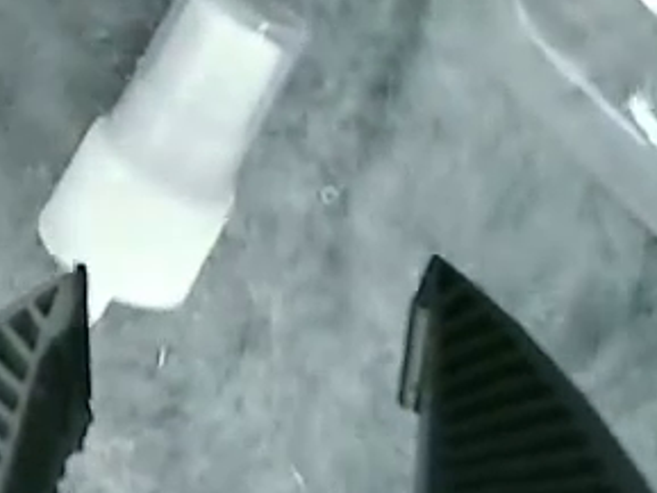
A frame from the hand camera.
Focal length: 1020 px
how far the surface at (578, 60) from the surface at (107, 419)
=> Straight line: 9.7 centimeters.
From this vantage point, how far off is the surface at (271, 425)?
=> Around 18.1 centimeters.
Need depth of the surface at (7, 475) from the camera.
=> Roughly 9.8 centimeters from the viewpoint.
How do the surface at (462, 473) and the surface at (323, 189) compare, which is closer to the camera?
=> The surface at (462, 473), I think.
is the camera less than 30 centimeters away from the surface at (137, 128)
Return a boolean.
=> true
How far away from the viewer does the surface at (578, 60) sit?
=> It's 15.5 centimeters away.
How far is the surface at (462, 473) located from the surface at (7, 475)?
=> About 4.3 centimeters, straight-line.
